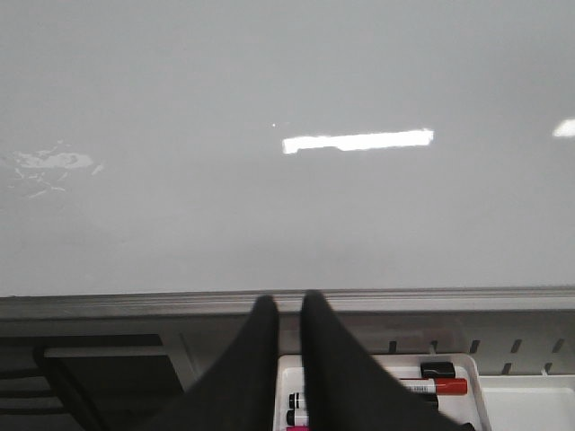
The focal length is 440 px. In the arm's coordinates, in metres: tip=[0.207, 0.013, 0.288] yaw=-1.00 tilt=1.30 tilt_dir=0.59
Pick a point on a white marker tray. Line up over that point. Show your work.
White marker tray: pixel (288, 379)
Where the gripper would land: (293, 325)
Error right in the picture ≈ -0.029 m
Error up in the picture ≈ 0.184 m (measured parallel to the ground, though from here the point appears below the landing spot)
Picture right, in the arm's axes = (cos(yaw), sin(yaw)) = (cos(-1.00), sin(-1.00)) = (0.540, -0.841)
Picture up, in the arm's axes = (-sin(yaw), cos(yaw)) = (0.841, 0.540)
Move = error right × picture right + error up × picture up = -0.029 × (0.540, -0.841) + 0.184 × (0.841, 0.540) = (0.139, 0.124) m
Target = tip + move = (0.207, 0.013) + (0.139, 0.124) = (0.346, 0.137) m
Length of the move = √(0.139² + 0.124²) = 0.186 m
Lined up before the move (within 0.02 m)? 0.186 ≥ 0.02, so no
